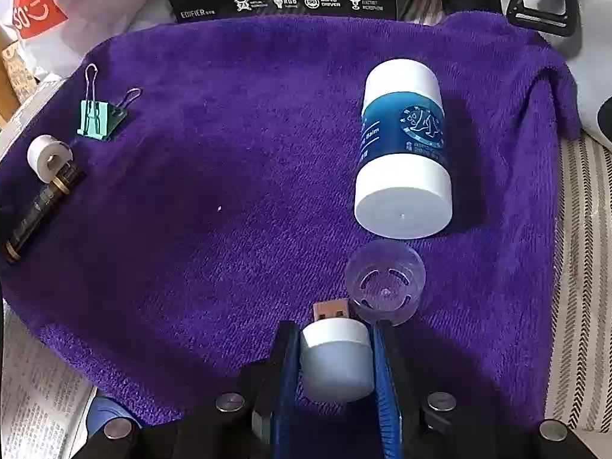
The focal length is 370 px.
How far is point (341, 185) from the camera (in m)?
0.162
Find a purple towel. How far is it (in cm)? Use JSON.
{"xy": [206, 227], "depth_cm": 16.2}
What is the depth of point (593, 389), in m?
0.108
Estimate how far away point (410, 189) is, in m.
0.118
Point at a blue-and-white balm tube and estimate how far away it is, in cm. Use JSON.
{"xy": [402, 189], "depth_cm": 11.8}
